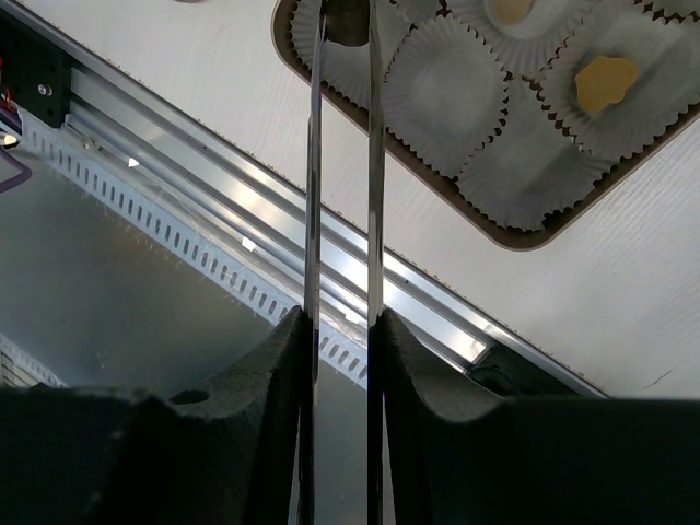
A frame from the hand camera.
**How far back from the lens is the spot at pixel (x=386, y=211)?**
303 mm

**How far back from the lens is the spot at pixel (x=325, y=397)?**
408 mm

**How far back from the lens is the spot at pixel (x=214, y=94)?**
316 mm

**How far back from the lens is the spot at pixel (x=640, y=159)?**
190 mm

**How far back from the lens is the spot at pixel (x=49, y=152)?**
412 mm

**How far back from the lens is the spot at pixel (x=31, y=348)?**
601 mm

